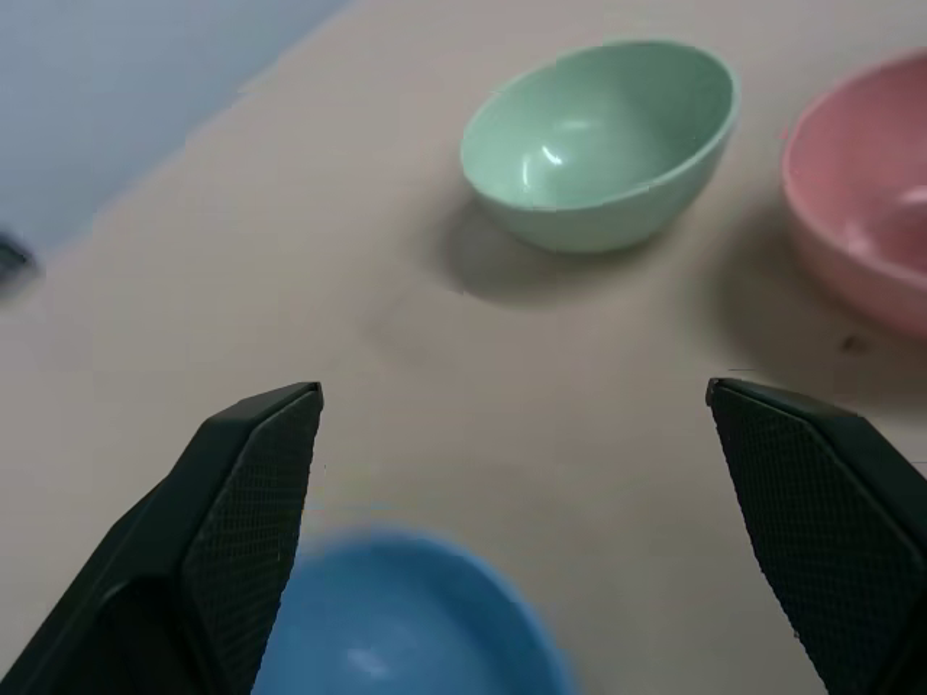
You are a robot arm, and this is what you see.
which farther the green bowl seen at x=603, y=146 vs the pink bowl seen at x=869, y=201	The green bowl.
the green bowl seen at x=603, y=146 width (real)	12.4 centimetres.
spatial distance the green bowl seen at x=603, y=146 to the pink bowl seen at x=869, y=201	13.9 centimetres.
